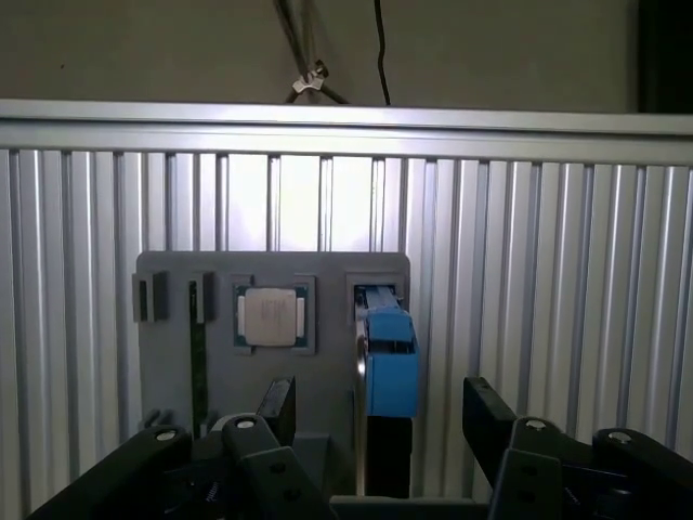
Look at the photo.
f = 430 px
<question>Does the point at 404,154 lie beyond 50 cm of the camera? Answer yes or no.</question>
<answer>no</answer>
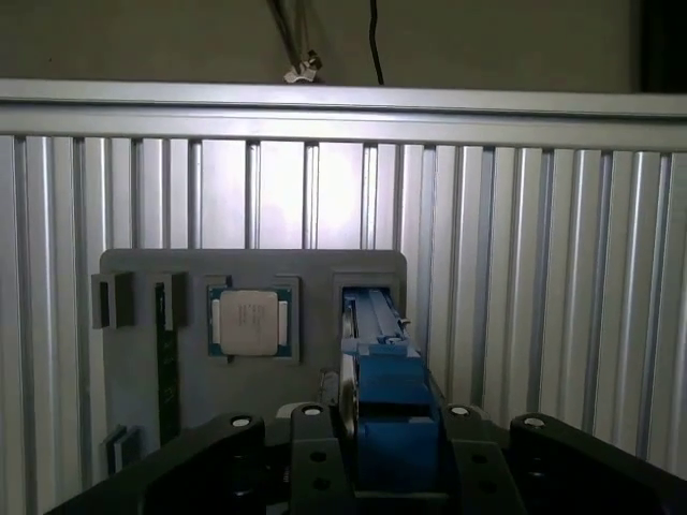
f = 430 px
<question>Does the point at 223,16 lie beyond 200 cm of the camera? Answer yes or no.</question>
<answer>no</answer>
